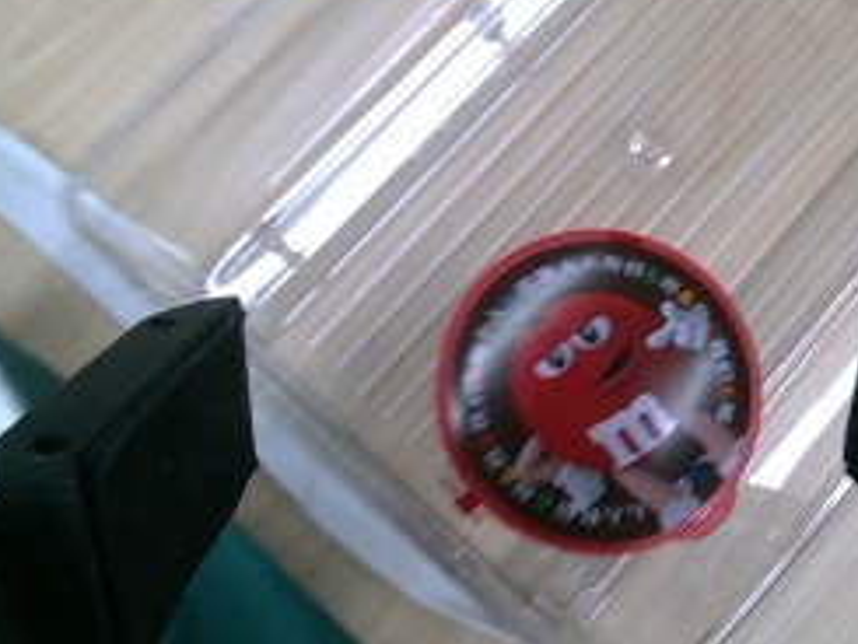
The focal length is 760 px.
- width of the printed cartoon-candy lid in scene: 6.2 centimetres
